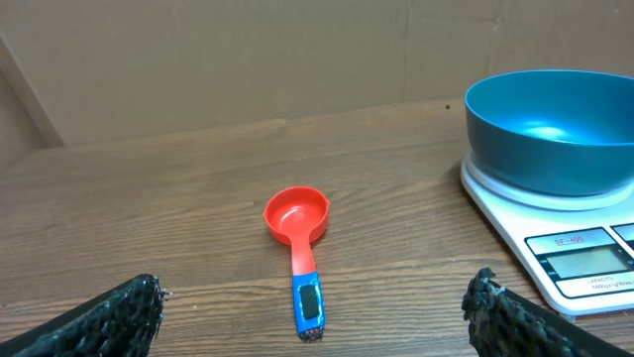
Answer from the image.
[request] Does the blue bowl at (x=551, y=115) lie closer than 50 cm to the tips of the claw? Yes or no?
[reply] Yes
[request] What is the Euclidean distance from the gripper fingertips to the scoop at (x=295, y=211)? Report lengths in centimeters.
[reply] 24.7
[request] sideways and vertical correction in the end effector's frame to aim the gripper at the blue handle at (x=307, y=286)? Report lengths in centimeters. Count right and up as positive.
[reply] -0.8, -11.8
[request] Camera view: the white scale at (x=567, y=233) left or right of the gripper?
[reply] right
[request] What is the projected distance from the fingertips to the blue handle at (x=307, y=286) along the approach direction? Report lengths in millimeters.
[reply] 124
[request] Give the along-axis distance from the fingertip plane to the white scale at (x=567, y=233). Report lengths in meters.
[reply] 0.148
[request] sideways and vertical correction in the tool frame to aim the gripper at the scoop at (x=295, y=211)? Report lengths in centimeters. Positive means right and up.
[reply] -2.4, -10.8
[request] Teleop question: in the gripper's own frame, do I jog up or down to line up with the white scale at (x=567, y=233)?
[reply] down
